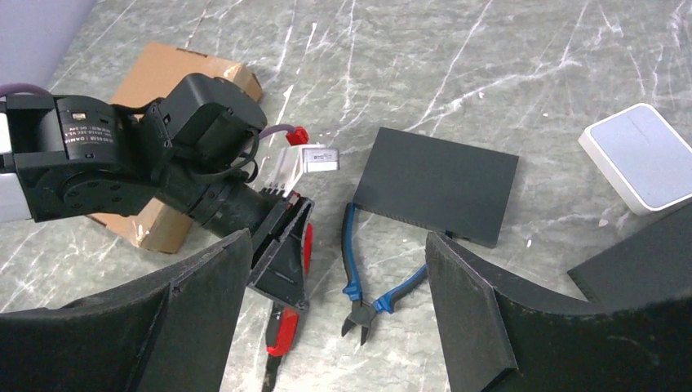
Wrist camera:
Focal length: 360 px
jaw tip to the box at (154, 230) distance - 358 mm
left or right the small white case at (637, 150) - right
end effector to the small white case at (637, 150) axial - 179 mm
